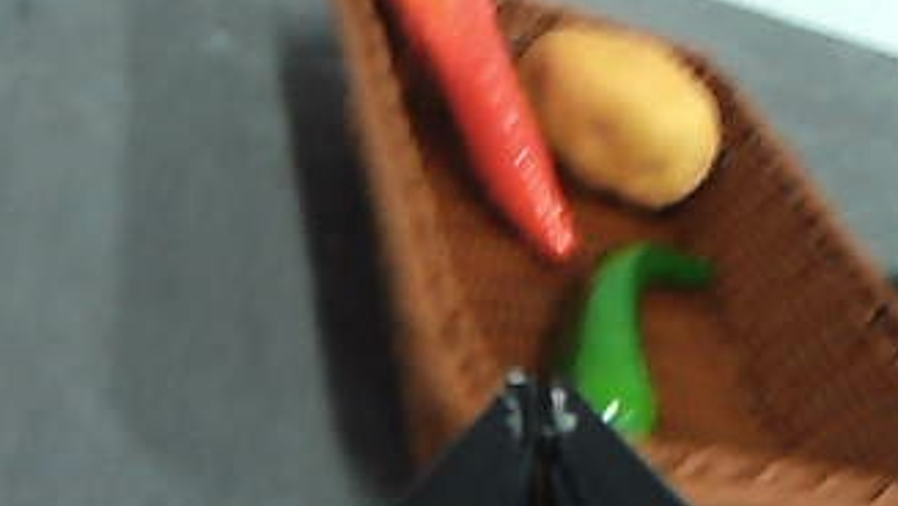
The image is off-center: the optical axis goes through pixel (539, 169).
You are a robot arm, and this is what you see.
from the fingertips to the slim glossy green pepper, what's the x, y, z offset in centimetres? axes are x right, y down, z forward.
(2.0, 2.8, 22.7)
